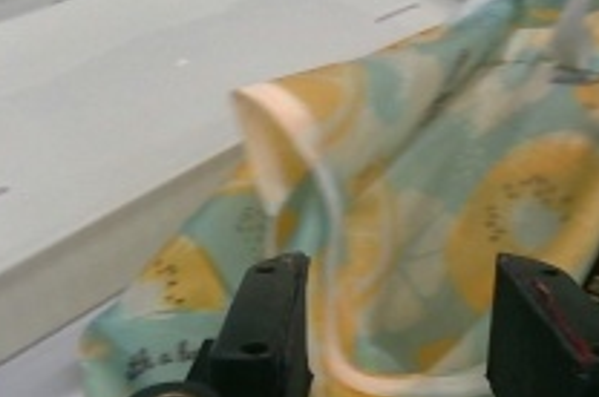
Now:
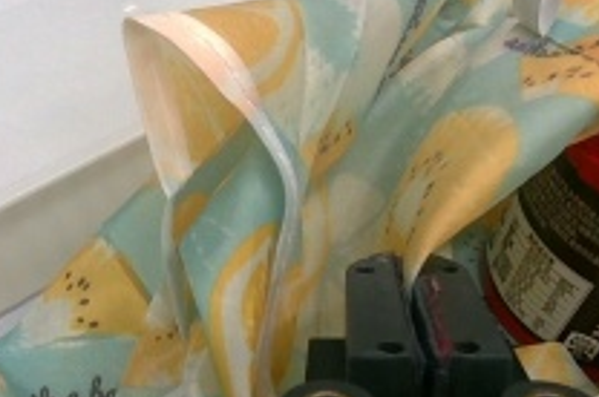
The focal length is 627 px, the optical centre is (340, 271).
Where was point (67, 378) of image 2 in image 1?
[161, 341]
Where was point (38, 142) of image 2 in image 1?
[113, 174]
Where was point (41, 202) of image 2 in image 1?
[130, 214]
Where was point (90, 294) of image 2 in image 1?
[177, 277]
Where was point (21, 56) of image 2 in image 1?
[95, 105]
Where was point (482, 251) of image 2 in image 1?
hidden
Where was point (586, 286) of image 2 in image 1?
hidden
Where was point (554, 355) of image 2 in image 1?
hidden
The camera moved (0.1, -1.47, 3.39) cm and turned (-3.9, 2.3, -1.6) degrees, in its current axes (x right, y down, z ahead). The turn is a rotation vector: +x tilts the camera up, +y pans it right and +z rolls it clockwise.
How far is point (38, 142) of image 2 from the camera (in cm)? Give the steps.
Same point in image 1: (113, 174)
Lens distortion: small
Without the rotation = (113, 174) rotated by (3.9, -2.3, 1.6) degrees = (84, 121)
Disparity in x = 84 − 38 = 46 px
Pixels from centre = 84 − 340 = -256 px
Depth = (focal length × move right − pixels from centre × move ahead) / disparity = (627 × 0.1 − (-256) × 3.39) / 46 = (62.7 − (-867.84)) / 46 = 930.54 / 46 = 20.2 cm
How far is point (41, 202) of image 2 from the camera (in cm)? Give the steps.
Same point in image 1: (130, 214)
Lens distortion: small
Without the rotation = (130, 214) rotated by (3.9, -2.3, 1.6) degrees = (102, 163)
Disparity in x = 102 − 41 = 61 px
Pixels from centre = 102 − 340 = -238 px
Depth = (focal length × move right − pixels from centre × move ahead) / disparity = (627 × 0.1 − (-238) × 3.39) / 61 = (62.7 − (-806.82)) / 61 = 869.52 / 61 = 14.3 cm
